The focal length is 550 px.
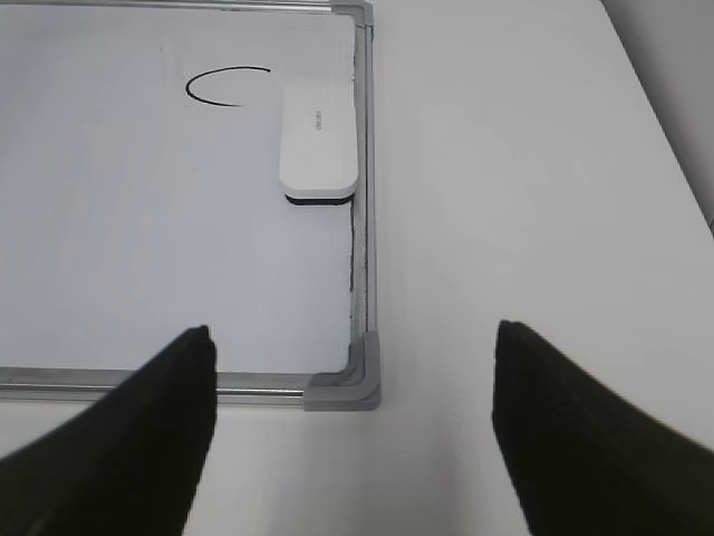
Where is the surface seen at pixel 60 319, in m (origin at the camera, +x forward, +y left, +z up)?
(0.367, 0.198, -0.048)

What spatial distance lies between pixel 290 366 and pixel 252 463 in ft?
0.20

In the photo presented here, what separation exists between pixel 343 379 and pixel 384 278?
0.299 feet

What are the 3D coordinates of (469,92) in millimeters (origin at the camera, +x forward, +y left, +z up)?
(541, -108, 153)

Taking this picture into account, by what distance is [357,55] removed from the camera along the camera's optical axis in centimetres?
56.0

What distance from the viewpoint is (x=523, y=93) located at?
1.784 ft

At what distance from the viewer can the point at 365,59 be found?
0.56 m

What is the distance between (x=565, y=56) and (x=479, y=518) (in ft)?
1.56

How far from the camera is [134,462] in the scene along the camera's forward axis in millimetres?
79

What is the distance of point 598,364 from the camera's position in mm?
367

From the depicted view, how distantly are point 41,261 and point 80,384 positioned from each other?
0.353 feet

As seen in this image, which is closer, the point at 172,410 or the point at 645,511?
the point at 645,511

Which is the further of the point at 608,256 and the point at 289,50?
the point at 289,50

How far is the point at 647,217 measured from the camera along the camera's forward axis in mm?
450

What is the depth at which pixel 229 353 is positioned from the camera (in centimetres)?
35.5

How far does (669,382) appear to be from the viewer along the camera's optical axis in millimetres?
360

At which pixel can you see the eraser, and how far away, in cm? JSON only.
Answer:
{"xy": [318, 139], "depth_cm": 47.1}

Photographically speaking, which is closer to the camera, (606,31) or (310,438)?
(310,438)
